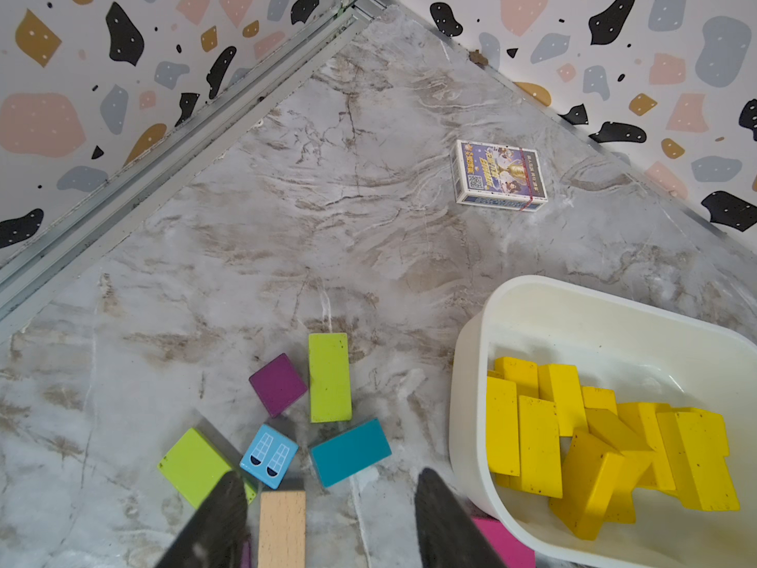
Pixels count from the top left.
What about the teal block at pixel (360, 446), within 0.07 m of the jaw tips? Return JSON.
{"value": false}
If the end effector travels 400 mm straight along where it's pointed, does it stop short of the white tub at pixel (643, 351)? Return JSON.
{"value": false}
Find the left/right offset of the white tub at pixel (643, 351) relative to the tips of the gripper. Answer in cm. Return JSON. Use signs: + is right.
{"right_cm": 26.3}
